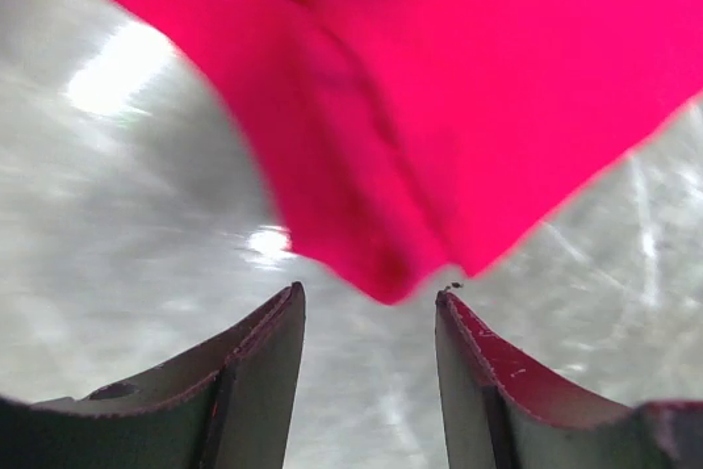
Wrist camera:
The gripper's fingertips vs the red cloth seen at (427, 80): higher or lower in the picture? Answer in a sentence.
In the picture, the gripper's fingertips appear lower than the red cloth seen at (427, 80).
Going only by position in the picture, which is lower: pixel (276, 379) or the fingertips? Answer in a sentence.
Pixel (276, 379) is lower in the picture.
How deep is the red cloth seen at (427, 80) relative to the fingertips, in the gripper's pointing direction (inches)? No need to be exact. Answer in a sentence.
The red cloth is 3 in ahead.
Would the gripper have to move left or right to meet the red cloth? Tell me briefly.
From what I can see, right.
